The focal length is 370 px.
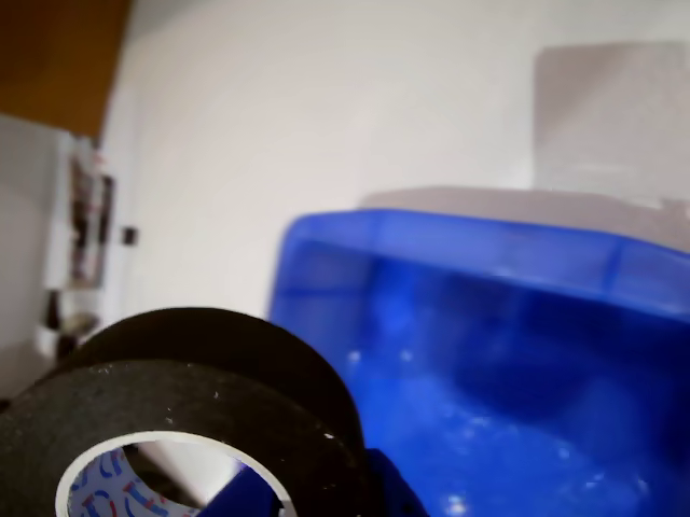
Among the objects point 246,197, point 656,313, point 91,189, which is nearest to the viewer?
point 656,313

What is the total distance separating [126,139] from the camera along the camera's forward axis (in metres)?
0.30

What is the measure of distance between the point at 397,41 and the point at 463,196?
0.07 meters

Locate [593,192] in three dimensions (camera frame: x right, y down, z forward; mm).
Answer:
(82, -23, 122)

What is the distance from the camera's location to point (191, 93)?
25.1cm

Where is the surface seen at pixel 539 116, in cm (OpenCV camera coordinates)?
(6.9, -5.1, 13.1)

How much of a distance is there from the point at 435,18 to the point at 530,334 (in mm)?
128

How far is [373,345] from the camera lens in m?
0.17

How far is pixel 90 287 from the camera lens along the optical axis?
322mm

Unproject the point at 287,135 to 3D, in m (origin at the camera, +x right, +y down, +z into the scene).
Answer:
(-0.030, -0.068, 0.199)

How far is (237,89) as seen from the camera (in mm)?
223

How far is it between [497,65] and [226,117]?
157 millimetres

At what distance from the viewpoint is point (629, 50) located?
4.50 inches

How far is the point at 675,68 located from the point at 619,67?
0.59 inches

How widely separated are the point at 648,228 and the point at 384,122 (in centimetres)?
10.5

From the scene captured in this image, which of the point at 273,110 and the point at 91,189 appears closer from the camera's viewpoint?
the point at 273,110

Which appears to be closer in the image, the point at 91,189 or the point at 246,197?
the point at 246,197

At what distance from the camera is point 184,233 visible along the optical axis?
249mm

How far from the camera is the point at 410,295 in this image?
157 mm

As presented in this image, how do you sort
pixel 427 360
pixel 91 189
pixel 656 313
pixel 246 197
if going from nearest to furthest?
pixel 656 313 → pixel 427 360 → pixel 246 197 → pixel 91 189

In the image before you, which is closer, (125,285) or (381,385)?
(381,385)

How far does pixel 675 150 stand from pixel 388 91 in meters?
0.10

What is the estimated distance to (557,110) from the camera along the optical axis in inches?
5.03
